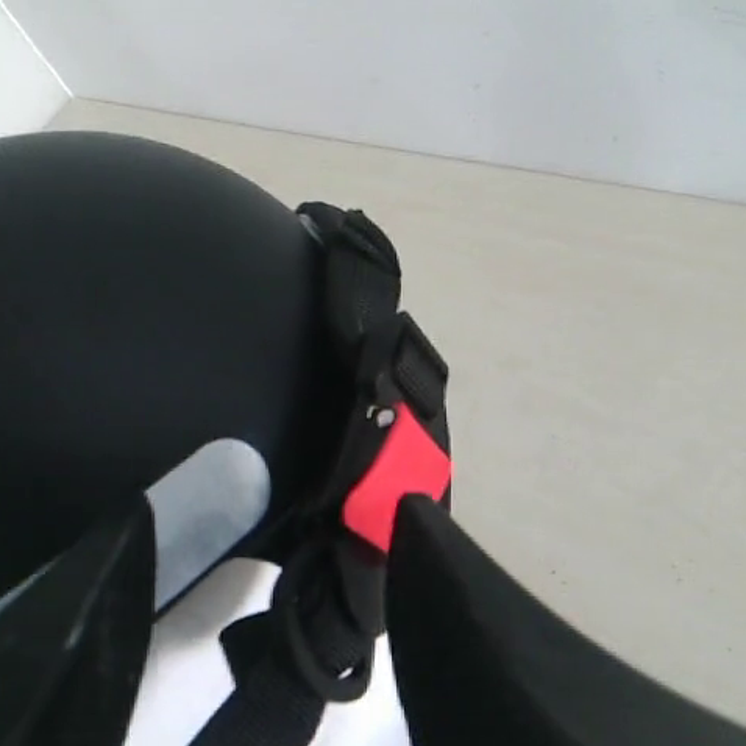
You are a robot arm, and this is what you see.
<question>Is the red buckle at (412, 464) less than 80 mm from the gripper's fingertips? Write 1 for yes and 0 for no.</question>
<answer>1</answer>
